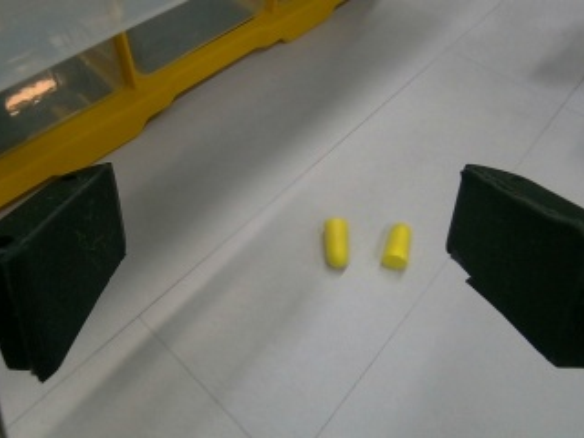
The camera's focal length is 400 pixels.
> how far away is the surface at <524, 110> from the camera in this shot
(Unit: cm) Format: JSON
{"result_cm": 29.4}
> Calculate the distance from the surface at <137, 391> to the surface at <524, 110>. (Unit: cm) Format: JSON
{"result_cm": 30.5}
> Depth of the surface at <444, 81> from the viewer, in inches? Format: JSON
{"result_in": 11.9}
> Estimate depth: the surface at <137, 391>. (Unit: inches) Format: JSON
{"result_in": 6.4}
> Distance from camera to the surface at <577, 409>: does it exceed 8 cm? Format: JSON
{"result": true}
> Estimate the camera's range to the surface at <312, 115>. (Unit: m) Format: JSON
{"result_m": 0.266}
